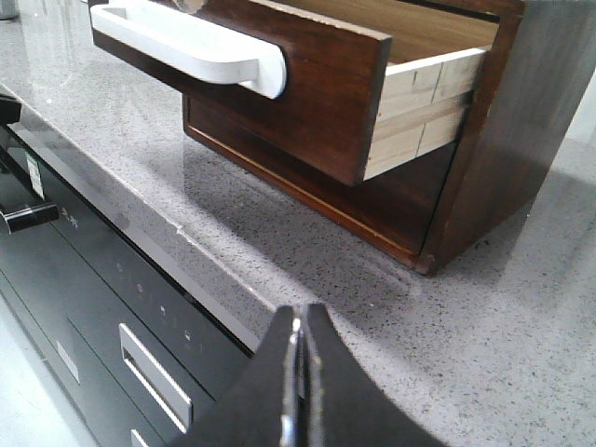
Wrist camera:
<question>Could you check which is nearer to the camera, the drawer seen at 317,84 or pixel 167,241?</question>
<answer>drawer seen at 317,84</answer>
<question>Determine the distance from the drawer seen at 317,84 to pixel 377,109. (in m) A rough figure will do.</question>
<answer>0.04</answer>
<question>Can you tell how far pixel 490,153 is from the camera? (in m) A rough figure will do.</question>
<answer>0.34</answer>
